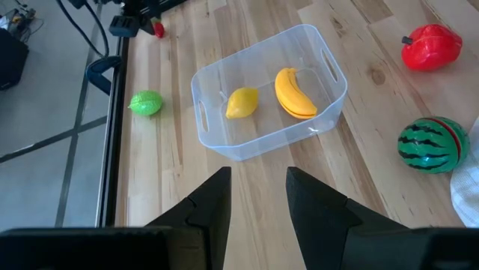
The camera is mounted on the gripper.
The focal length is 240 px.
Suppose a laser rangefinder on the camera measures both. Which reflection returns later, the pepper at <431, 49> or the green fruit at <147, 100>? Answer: the green fruit
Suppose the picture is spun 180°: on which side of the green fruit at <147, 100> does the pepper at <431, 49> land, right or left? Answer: left
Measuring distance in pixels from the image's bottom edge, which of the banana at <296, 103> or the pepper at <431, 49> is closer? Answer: the banana
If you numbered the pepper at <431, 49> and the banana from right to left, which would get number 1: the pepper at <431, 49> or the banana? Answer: the pepper
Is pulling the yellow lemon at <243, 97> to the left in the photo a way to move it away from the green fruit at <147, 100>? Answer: no
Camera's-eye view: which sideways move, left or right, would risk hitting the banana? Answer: right
